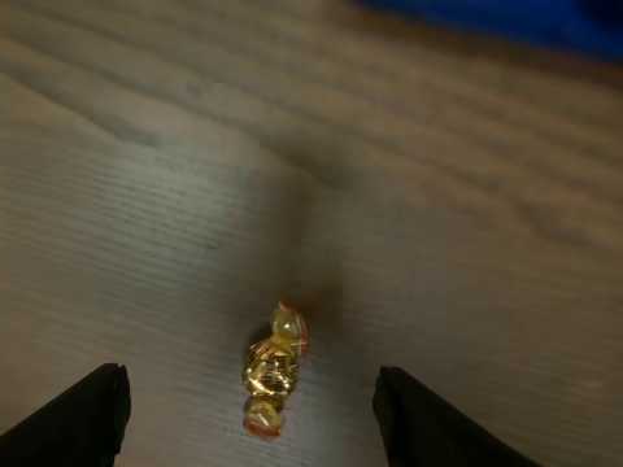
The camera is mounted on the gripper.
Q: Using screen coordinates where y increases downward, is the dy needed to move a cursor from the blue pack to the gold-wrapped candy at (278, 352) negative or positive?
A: positive
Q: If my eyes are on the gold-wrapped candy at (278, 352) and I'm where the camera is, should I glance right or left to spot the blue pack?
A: right
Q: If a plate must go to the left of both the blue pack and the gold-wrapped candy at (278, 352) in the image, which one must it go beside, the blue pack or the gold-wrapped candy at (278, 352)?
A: the gold-wrapped candy
